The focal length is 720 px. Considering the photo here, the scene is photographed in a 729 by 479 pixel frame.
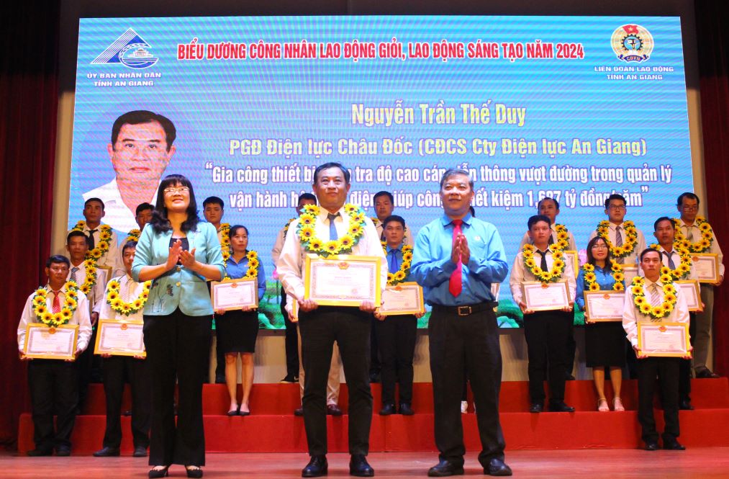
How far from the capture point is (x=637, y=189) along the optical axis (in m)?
6.78

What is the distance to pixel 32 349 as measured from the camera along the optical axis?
549cm

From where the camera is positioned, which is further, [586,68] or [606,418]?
[586,68]

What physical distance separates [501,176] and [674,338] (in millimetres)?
2233

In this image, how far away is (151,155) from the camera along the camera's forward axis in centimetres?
686

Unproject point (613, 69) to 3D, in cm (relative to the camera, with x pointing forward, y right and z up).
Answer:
(698, 242, 165)

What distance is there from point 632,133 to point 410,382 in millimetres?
3327

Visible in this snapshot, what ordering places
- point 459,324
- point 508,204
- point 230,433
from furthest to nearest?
point 508,204, point 230,433, point 459,324

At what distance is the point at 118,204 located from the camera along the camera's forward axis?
6742 mm

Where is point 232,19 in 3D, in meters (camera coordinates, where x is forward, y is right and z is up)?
(7.04, -1.29, 2.16)

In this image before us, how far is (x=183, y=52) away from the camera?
22.9 ft

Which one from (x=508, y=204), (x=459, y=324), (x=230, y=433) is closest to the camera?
(x=459, y=324)

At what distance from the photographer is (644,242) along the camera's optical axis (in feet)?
21.4

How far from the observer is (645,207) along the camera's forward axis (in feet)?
22.1

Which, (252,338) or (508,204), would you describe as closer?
(252,338)

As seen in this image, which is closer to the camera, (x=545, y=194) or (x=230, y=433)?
(x=230, y=433)

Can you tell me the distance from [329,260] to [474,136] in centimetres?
362

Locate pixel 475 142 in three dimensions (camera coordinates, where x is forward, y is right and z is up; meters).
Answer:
(6.87, 1.06, 0.93)

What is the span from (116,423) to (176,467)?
5.44ft

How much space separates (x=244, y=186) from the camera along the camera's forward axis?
6.79 meters

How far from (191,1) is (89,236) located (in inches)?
103

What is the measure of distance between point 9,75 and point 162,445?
16.7 ft

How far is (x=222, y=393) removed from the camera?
19.0 feet
